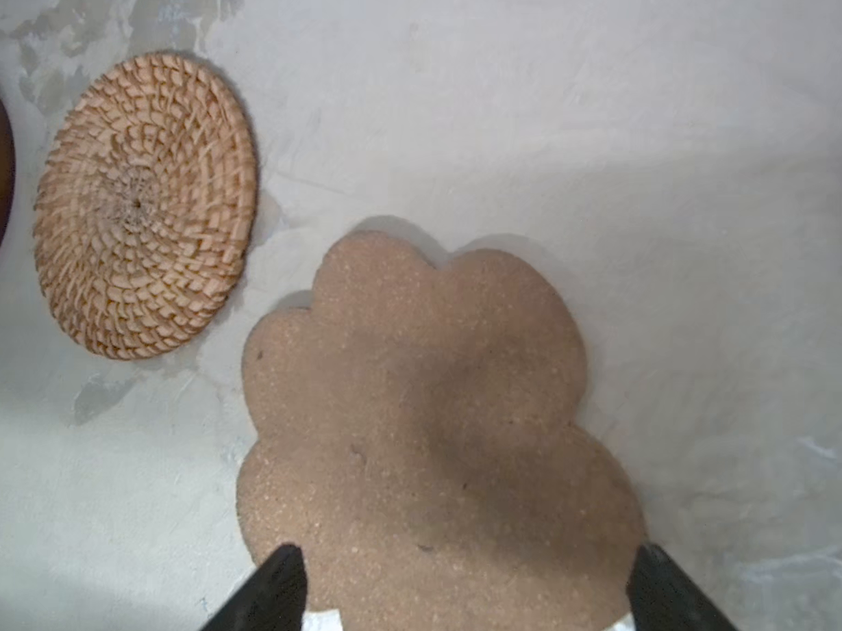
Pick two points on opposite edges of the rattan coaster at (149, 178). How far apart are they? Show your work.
True span ≈ 10.6 cm
Edges: (110, 357), (180, 56)
Span in the image = √((180 - 110)² + (357 - 56)²) = 309 px
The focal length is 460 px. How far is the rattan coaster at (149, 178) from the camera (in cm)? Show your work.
Distance from the camera = focal length × true span / span in the image = 460 × 10.6 / 309 = 15.8 cm
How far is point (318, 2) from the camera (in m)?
0.156
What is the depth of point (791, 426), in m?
0.107
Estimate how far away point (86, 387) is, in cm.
17.8
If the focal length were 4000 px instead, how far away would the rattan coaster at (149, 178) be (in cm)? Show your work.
Distance from the camera = focal length × true span / span in the image = 4000 × 10.6 / 309 = 137.2 cm
